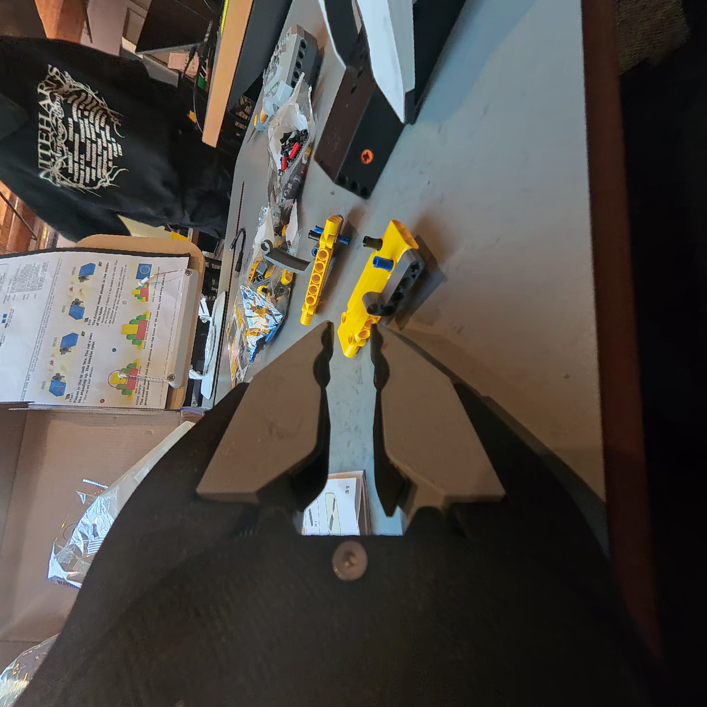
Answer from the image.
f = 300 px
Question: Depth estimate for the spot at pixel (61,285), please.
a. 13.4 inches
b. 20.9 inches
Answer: b.

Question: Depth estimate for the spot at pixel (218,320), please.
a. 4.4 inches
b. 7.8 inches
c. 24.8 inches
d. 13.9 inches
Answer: c.

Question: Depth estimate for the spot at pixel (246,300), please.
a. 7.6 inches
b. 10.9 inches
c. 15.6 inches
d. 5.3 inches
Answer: b.

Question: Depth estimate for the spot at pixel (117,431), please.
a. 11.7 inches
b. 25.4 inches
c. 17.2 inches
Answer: c.

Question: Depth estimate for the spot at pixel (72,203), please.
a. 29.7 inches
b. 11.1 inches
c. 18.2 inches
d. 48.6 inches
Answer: a.

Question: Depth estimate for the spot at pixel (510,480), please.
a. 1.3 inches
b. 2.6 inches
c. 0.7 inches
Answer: b.

